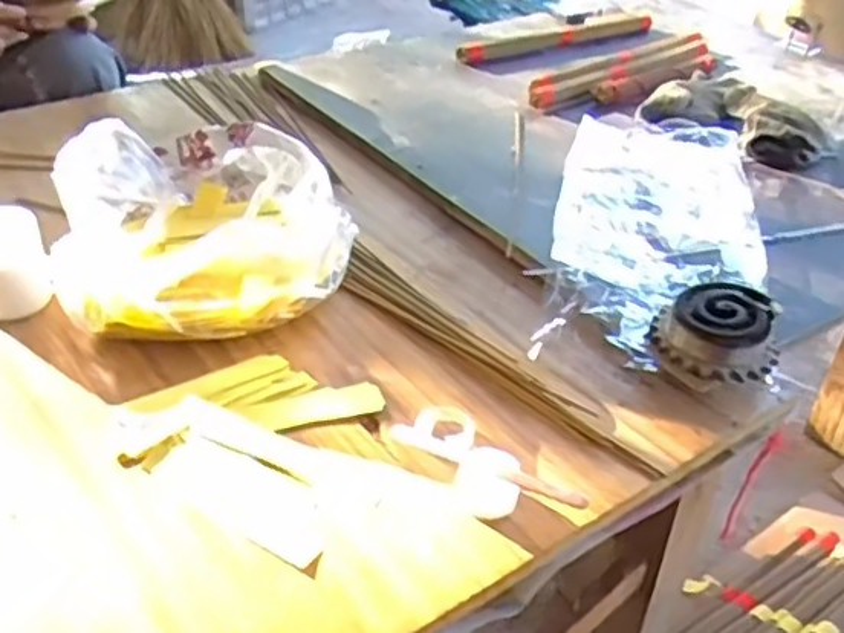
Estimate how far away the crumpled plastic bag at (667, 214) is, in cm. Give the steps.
Edge pixels: (642, 128), (642, 352)
Actual size ≈ 20.0 cm
Apparent size = 352 - 128 = 224 px
Focal length ≈ 860 px
Depth = focal length × actual size / apparent size = 860 × 20.0 / 224 = 76.8 cm
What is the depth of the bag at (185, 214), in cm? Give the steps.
Edge pixels: (51, 248), (352, 248)
Actual size ≈ 23.8 cm
Apparent size = 352 - 51 = 301 px
Depth = focal length × actual size / apparent size = 860 × 23.8 / 301 = 68.0 cm
